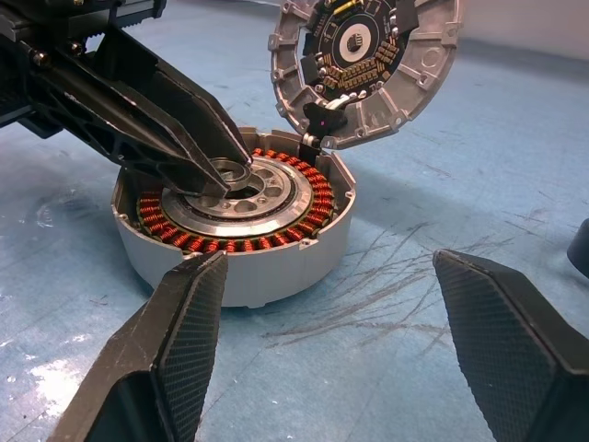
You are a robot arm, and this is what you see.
The point at column 538, row 131 has a depth from the camera of 0.28 meters.
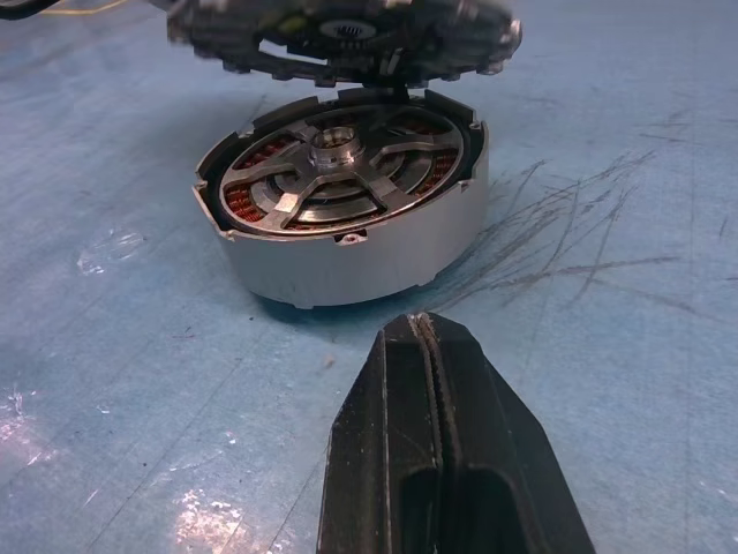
The point at column 612, row 290 has a depth from the camera of 0.13 meters.
